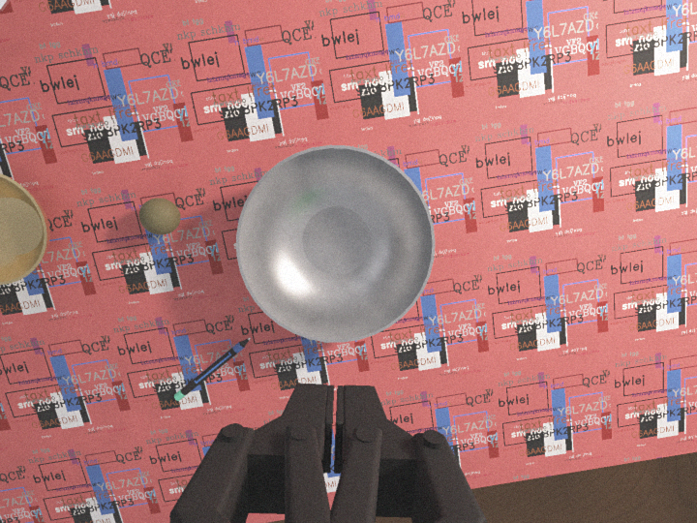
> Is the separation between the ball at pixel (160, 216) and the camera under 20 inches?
Yes
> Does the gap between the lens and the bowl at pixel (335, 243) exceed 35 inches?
No
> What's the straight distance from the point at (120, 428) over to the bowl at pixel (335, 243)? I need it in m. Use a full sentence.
The distance separating the point at (120, 428) and the bowl at pixel (335, 243) is roughly 0.360 metres.
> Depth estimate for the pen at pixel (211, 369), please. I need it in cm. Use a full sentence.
The estimated depth of the pen at pixel (211, 369) from the camera is 42.8 centimetres.
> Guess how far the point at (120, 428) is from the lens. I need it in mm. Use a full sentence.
The depth of the point at (120, 428) is 448 millimetres.
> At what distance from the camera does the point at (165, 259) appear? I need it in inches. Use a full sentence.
The distance between the lens and the point at (165, 259) is 16.2 inches.
